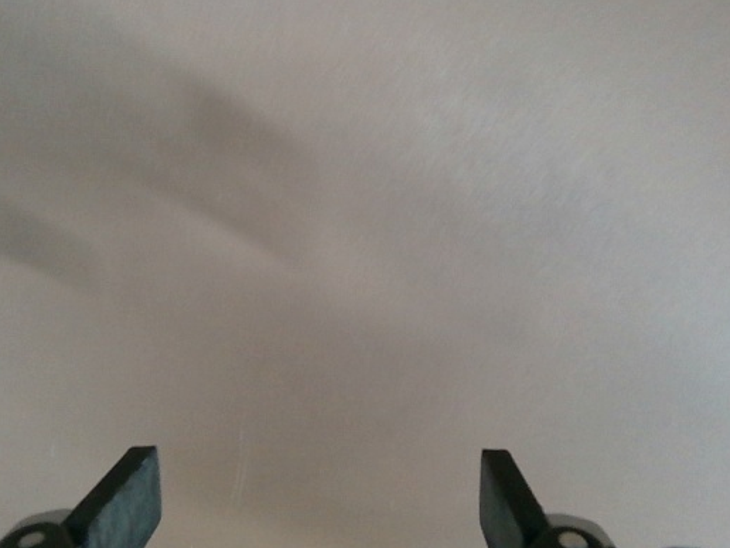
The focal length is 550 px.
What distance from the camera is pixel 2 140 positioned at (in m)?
0.19

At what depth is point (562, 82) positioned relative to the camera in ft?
0.72

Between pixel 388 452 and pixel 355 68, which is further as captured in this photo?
pixel 388 452

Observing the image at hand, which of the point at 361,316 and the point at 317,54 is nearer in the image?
the point at 317,54

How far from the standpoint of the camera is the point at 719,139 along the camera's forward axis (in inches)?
9.62

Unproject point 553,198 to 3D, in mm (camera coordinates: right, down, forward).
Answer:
(83, -33, 243)

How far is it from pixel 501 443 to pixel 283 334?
146 mm

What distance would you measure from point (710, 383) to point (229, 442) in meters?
0.27

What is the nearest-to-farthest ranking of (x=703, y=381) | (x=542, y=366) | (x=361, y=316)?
(x=361, y=316) → (x=542, y=366) → (x=703, y=381)

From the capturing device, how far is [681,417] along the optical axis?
1.076ft

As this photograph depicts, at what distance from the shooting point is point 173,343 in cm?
24.2

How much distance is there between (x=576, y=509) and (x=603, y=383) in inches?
4.07

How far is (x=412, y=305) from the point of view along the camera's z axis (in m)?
0.26

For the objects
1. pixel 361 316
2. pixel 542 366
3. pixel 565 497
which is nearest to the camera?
pixel 361 316

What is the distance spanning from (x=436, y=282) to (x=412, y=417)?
0.08 meters

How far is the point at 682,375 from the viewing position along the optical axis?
0.31 meters

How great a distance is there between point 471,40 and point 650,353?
0.20 m

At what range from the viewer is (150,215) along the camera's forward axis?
8.40 inches

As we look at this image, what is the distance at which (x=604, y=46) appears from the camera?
21.5cm

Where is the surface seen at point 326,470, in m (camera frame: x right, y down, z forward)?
(-0.021, 0.106, 0.296)

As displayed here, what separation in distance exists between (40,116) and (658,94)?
241 millimetres

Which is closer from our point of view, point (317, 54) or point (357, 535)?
point (317, 54)

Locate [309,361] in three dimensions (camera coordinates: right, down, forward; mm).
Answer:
(-27, 42, 260)
